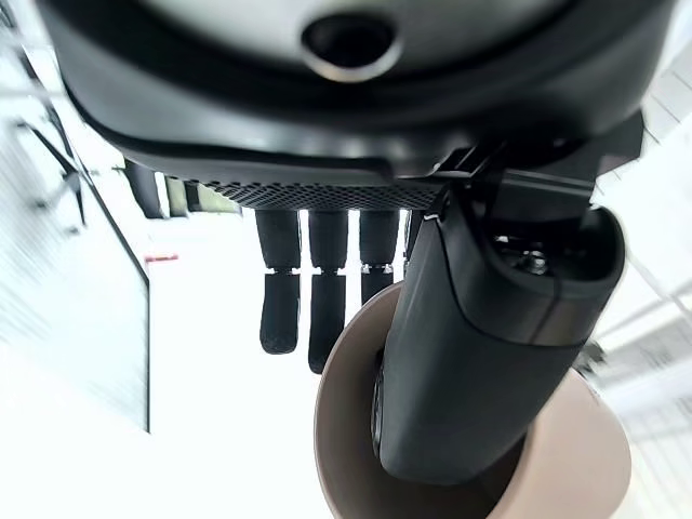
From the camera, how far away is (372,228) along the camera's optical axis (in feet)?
0.48

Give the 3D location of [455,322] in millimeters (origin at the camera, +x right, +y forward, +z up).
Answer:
(18, 63, -9)

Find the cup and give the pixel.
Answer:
(572, 454)

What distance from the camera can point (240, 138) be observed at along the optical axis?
53mm

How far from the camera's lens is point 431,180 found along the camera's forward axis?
7.0cm

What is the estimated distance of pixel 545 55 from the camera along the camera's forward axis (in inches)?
1.72

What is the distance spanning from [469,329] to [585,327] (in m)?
0.02

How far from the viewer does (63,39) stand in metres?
0.04

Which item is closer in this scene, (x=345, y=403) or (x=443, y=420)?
(x=443, y=420)

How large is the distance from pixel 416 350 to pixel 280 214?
0.08m

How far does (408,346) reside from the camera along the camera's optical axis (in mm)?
79

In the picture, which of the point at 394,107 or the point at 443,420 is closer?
the point at 394,107

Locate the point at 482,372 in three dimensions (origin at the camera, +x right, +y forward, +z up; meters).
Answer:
(0.024, 0.067, -0.020)

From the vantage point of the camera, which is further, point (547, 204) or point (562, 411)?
point (562, 411)

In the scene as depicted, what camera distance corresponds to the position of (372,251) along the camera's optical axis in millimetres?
154

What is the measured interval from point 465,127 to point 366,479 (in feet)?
0.39

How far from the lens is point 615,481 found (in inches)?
3.75
